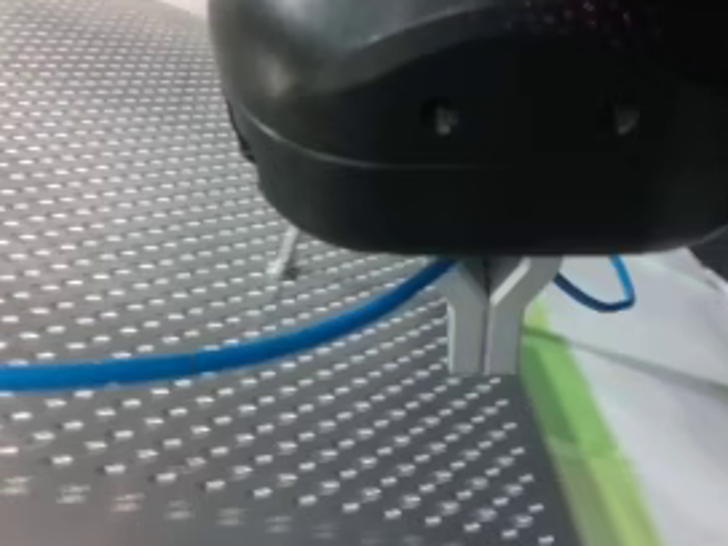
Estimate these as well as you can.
(1) Is the spot at (641, 274) more distant from the camera than 30 cm?
A: No B: Yes
Solution: B
(2) Identify whichever of the spot at (405, 512) and the spot at (236, 234) lies farther from the camera.
A: the spot at (405, 512) B: the spot at (236, 234)
Solution: B
(3) How far is the spot at (699, 330) from me, looking through this camera?
A: 69.7 cm B: 41.9 cm C: 116.0 cm
Solution: A
(4) whats closer to the camera the spot at (76, 22) or the spot at (78, 475)
A: the spot at (78, 475) B: the spot at (76, 22)
Solution: A
(5) Range to the spot at (483, 501)?
A: 137.8 cm B: 38.7 cm C: 73.0 cm D: 20.5 cm
Solution: B
(6) how far is the spot at (236, 234) from the spot at (76, 22) in real life
A: 11.2 cm B: 19.2 cm C: 32.7 cm D: 56.0 cm
Solution: C
(7) Next, the distance between the spot at (483, 501) and the spot at (78, 475).
A: 18.3 cm B: 48.0 cm C: 29.6 cm
Solution: A
